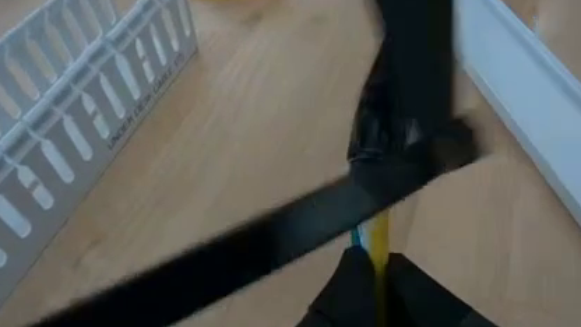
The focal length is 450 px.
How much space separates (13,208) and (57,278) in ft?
0.111

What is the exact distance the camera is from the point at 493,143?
226 mm

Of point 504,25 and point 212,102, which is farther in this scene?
point 504,25

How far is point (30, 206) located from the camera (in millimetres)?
187

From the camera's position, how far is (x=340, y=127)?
24.0 cm

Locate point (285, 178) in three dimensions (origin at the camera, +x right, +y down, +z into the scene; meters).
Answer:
(-0.002, 0.007, 0.220)

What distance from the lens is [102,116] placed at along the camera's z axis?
22.3 centimetres

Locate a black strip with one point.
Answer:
(310, 227)

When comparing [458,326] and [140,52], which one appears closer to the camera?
[458,326]

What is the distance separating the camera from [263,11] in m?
0.318

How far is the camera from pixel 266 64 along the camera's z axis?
279 millimetres

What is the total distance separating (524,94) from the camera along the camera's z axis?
0.244m

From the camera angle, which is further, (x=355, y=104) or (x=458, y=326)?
(x=355, y=104)

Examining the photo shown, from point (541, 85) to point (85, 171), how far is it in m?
0.243

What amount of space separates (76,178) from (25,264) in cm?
4.2

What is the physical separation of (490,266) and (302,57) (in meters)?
0.166

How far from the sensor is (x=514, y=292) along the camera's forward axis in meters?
0.171

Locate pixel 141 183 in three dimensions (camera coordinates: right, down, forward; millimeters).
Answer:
(-70, 10, 224)
